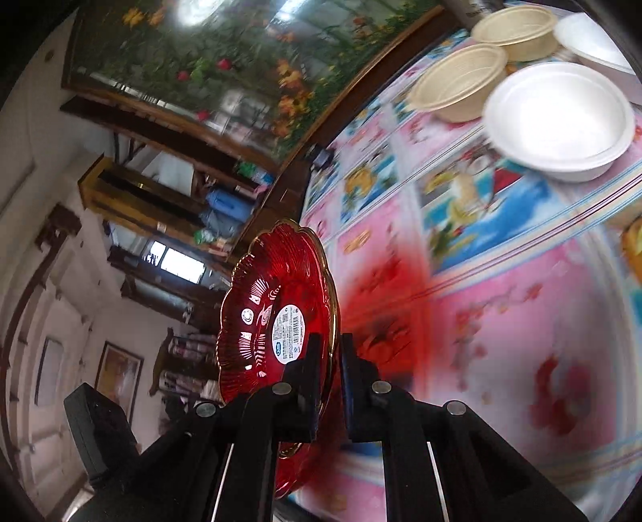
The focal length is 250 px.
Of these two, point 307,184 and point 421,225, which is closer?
point 421,225

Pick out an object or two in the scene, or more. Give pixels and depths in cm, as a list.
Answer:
- table [502, 305]: 13.3 cm

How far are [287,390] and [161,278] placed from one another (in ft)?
13.24

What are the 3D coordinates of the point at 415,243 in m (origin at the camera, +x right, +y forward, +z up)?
(0.086, 0.228, 0.032)

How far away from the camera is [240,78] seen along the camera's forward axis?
0.96 metres

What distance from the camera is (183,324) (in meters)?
4.39

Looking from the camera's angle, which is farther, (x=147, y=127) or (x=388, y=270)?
(x=147, y=127)

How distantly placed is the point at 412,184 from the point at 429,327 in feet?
0.56

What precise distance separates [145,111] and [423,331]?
1.85 meters

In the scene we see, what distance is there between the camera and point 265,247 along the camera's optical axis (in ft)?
0.64

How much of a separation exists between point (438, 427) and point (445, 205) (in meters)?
0.20

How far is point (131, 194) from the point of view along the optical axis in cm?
167.1

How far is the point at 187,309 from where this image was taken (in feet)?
12.67

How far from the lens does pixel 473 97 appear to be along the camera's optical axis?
0.16 meters

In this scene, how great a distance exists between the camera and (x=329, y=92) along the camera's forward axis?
1.04 metres

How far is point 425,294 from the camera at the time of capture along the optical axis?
0.20 metres

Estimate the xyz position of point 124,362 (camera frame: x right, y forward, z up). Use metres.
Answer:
(-3.913, 3.372, -1.673)
